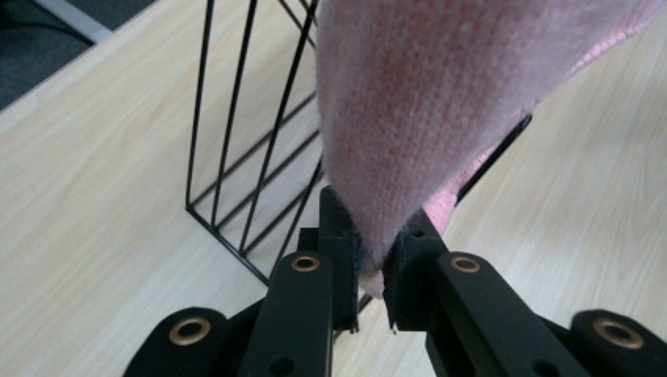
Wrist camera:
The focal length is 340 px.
**So is the knit near <409, 101> further from the camera than 28 mm, would you say? Write 1 for yes and 0 for no.**
1

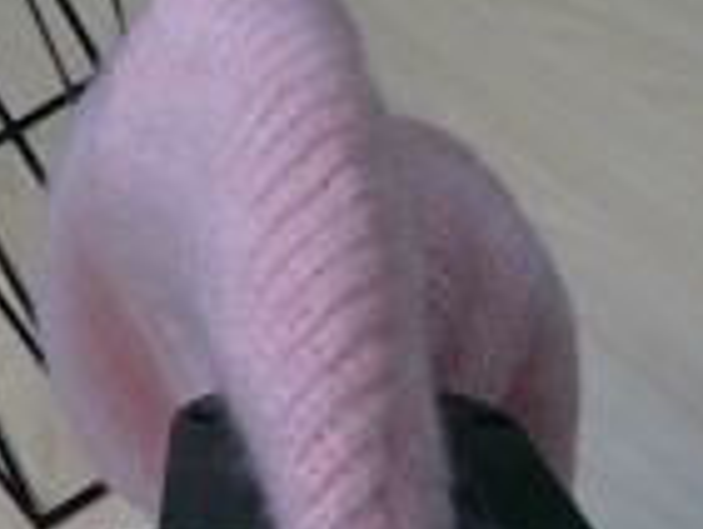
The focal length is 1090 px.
**So is the pink knit near <306, 271> further from the camera than 170 mm, would you say? Write 1 for yes and 0 for no.**
0

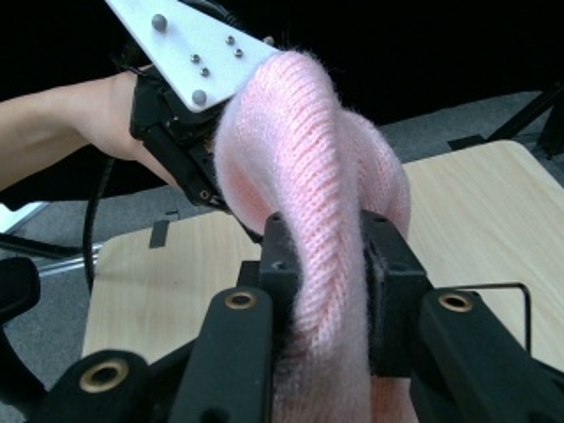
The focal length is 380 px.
**So is the hat near <311, 177> further from the camera than 200 mm, would you say? Write 1 for yes and 0 for no.**
0

